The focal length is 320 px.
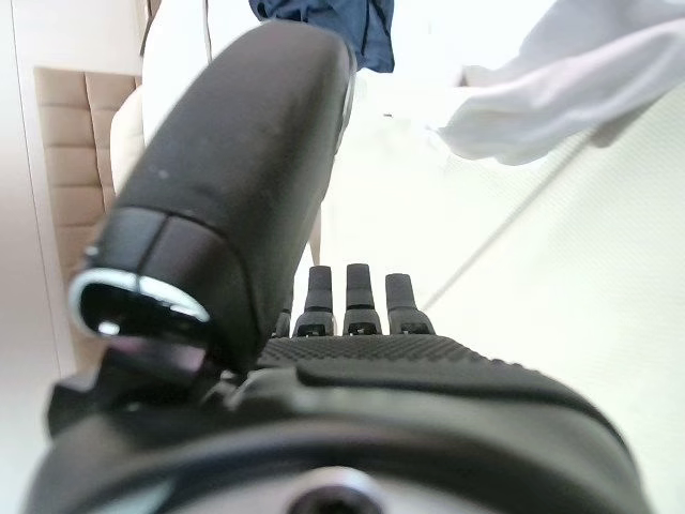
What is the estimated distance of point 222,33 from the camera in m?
0.736

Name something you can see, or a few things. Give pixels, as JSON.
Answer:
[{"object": "white garment", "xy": [567, 76]}]

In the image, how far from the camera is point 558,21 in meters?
0.235

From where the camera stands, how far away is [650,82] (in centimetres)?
20.5

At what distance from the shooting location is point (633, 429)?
247 millimetres

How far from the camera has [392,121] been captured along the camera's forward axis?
1.299 feet

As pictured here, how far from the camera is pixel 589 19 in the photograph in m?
0.223

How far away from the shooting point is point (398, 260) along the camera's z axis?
0.416 metres
